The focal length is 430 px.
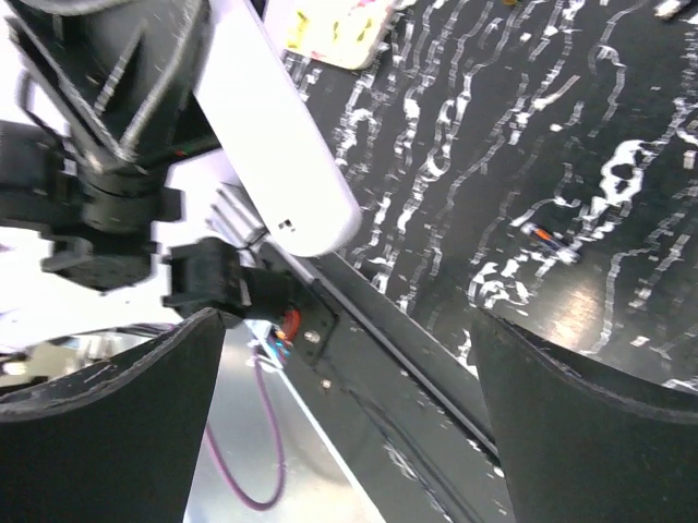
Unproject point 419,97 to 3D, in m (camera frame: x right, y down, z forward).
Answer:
(0.067, -0.170, 0.430)

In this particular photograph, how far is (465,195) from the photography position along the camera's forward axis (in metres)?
0.373

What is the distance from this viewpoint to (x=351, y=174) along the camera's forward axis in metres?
0.491

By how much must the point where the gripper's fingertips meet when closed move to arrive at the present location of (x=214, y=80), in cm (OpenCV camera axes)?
(-5.1, -9.0, 1.3)

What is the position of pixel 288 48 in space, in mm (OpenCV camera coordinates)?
(-94, -317, 618)

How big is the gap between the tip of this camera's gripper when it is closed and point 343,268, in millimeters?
333

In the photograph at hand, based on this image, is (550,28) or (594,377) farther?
(550,28)

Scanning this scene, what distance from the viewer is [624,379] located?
0.086 metres

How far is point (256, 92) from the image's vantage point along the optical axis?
156 millimetres

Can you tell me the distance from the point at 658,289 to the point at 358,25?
1.436ft

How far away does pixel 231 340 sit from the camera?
0.636 metres

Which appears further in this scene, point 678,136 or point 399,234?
point 399,234

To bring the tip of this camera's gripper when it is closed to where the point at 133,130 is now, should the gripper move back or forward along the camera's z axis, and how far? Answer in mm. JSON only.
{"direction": "forward", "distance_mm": 27}

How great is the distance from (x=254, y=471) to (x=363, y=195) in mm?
375

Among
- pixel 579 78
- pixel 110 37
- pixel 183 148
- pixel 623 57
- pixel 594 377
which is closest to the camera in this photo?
pixel 594 377

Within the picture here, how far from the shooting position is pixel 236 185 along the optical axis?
0.720 m

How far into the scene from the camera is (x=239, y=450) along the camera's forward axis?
57.8cm

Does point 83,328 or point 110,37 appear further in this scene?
point 83,328

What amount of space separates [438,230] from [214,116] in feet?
0.843

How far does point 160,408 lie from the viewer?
0.100 meters

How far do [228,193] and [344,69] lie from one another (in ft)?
0.992

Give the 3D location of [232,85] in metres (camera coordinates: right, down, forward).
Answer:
(-0.045, -0.067, 0.158)

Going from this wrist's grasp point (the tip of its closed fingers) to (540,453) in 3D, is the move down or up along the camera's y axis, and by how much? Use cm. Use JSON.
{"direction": "down", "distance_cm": 2.3}

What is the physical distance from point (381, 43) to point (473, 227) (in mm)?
263

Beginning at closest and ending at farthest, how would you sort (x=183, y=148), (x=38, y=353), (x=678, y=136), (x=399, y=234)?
(x=183, y=148), (x=678, y=136), (x=399, y=234), (x=38, y=353)

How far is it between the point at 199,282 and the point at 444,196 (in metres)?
0.253

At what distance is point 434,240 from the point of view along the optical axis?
0.390m
